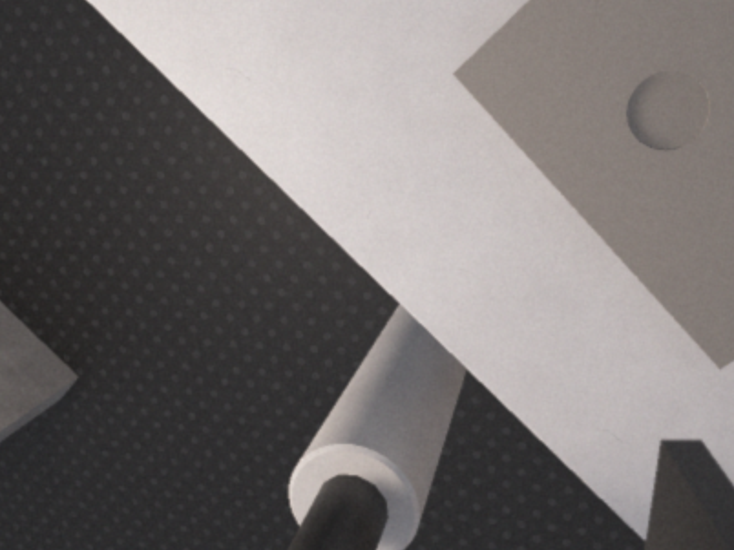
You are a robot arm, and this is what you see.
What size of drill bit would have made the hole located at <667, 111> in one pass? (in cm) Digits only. 3.9
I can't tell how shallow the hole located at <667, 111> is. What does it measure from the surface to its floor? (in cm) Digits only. 0.3
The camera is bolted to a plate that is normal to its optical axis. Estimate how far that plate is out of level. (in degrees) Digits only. 24
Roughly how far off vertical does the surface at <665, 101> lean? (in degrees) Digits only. 90
